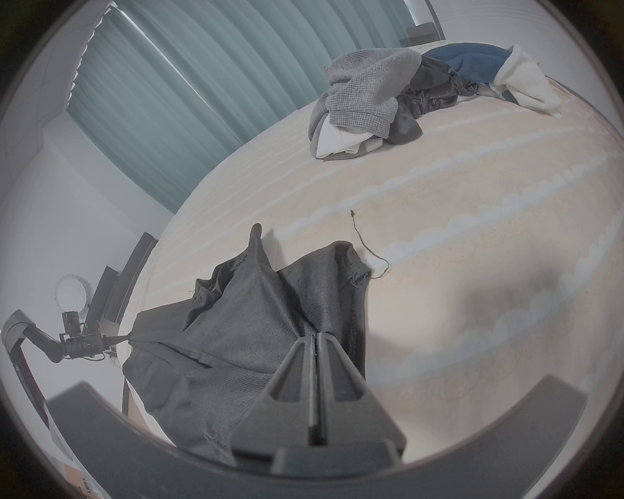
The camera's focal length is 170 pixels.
### Camera distance of pixel (458, 305)? Answer in cm. Leave out the unit.
8.0

### Which has the larger depth value, pixel (316, 157) or pixel (236, 139)?
pixel (236, 139)

### Say the depth of pixel (318, 118). Answer in cm. Leave out the unit.
27.3

### What's the camera's distance to pixel (198, 380)? Answer in cm. Leave out the unit.
12.4

### Measure pixel (382, 134) to pixel (316, 157), straight line. Answer in cm. Leave out the unit.
12.1

### Check which of pixel (281, 172) and pixel (382, 134) is farther from the camera.
pixel (281, 172)

